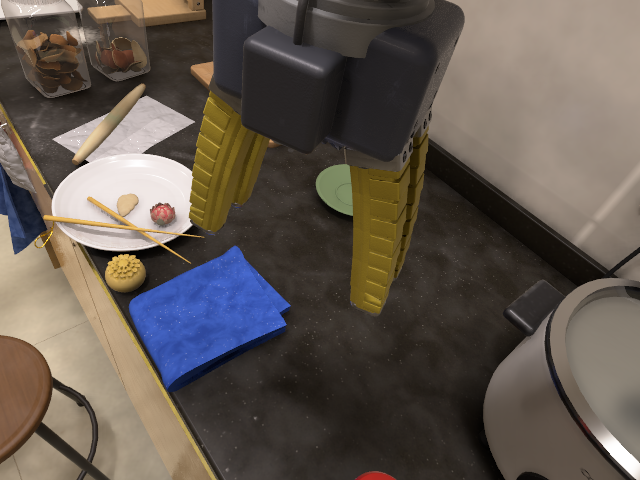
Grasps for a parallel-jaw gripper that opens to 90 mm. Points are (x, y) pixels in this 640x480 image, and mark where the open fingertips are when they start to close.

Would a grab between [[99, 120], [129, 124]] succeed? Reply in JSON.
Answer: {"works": true}

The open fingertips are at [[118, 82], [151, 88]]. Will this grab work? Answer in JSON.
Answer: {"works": false, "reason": "misses"}

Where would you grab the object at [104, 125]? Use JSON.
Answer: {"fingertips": [[94, 122], [132, 127]]}

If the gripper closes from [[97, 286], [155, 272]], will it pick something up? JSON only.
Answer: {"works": true}

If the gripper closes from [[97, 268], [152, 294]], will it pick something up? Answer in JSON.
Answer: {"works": true}

